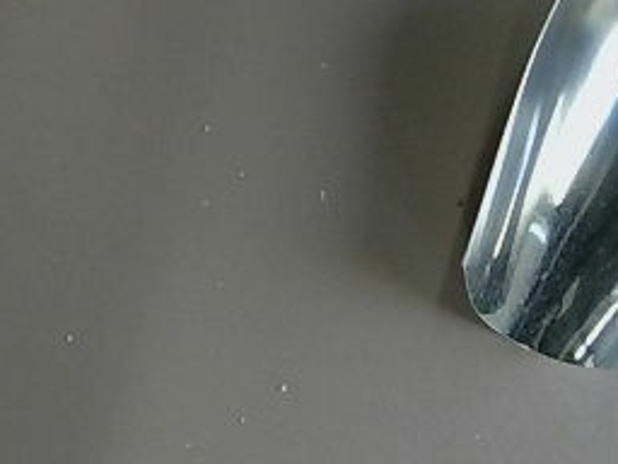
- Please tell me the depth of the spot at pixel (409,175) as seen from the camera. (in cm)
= 37.0
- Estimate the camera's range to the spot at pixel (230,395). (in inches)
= 14.5
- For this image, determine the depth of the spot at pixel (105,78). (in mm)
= 362
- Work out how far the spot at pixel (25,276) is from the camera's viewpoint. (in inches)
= 14.3
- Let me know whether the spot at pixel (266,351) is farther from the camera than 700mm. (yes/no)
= No.
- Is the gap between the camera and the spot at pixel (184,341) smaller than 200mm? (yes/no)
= No.
